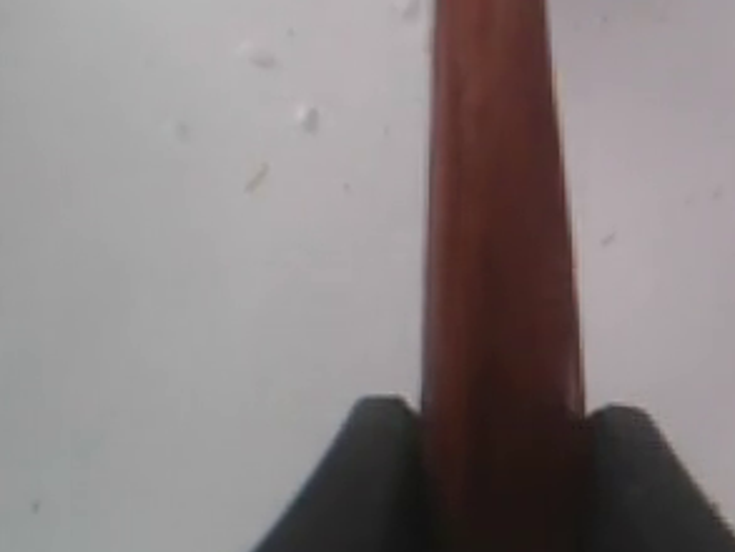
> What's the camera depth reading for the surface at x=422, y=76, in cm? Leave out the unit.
25.9
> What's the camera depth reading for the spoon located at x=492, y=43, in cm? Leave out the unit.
11.4
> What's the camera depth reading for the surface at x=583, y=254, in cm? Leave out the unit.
29.8
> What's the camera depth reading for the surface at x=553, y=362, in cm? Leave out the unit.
11.3
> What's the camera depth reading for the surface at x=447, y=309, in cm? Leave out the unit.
11.4
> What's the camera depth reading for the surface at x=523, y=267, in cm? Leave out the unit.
11.2
